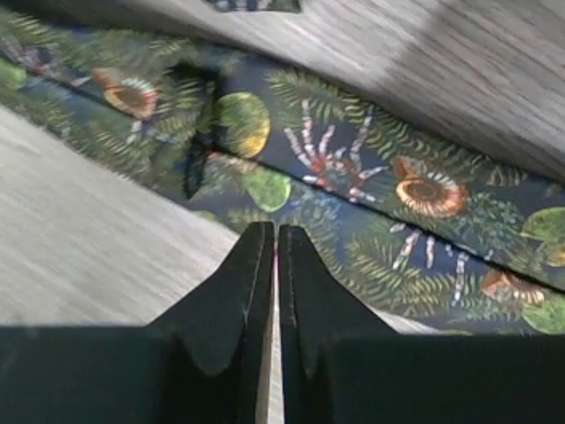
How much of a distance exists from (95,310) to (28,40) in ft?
0.477

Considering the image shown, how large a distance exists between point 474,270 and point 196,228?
95 millimetres

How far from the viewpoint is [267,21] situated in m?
0.160

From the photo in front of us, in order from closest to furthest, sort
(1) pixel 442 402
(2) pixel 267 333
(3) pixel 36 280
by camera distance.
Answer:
(1) pixel 442 402 → (2) pixel 267 333 → (3) pixel 36 280

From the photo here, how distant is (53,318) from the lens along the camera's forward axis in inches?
12.09

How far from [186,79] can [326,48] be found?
3.8 centimetres

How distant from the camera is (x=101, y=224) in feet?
0.798

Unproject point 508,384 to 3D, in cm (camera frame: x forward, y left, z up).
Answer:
(3.4, -1.2, -0.9)

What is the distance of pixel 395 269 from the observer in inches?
7.56

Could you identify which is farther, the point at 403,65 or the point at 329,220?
the point at 329,220

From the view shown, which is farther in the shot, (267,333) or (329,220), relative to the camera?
(329,220)

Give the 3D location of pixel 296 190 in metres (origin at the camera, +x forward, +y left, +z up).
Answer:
(0.188, -0.004, 0.007)

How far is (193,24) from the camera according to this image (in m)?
0.169

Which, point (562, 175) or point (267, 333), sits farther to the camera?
point (562, 175)

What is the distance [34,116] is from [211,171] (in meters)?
0.066

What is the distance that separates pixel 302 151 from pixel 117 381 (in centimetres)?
14.9

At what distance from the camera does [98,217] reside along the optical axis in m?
0.241

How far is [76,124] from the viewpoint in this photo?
0.200 metres

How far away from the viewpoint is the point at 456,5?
0.139 meters

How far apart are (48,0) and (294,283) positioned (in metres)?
0.130

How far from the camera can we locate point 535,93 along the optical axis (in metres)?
0.145

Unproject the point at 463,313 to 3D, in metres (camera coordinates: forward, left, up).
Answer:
(0.194, -0.055, -0.031)

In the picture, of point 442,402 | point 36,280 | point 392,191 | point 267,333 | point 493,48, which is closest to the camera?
point 442,402
